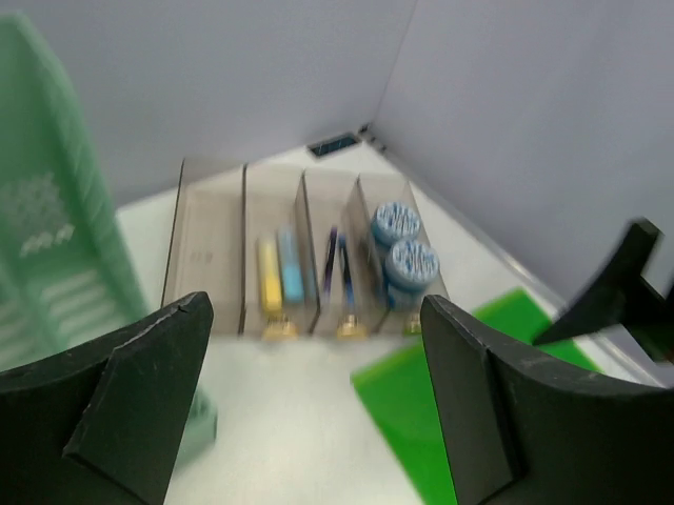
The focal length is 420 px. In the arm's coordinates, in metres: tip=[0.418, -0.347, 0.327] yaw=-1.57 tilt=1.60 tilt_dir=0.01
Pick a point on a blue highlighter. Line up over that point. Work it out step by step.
Blue highlighter: pixel (289, 257)
Where the gripper would land: (244, 488)
Offset right in the picture ≈ 0.017 m
Offset up in the picture ≈ 0.258 m
Picture right, in the arm's axes = (cos(yaw), sin(yaw)) = (cos(-1.57), sin(-1.57)) = (0.001, -1.000)
Picture up, in the arm's axes = (-sin(yaw), cos(yaw)) = (1.000, 0.001)
Move = offset right × picture right + offset up × picture up = 0.017 × (0.001, -1.000) + 0.258 × (1.000, 0.001) = (0.258, -0.017) m
Goal = tip + move = (0.418, -0.347) + (0.258, -0.017) = (0.676, -0.364) m
Distance to move = √(0.258² + (-0.017)²) = 0.259 m
Already lined up (within 0.02 m)? 0.259 ≥ 0.02, so no
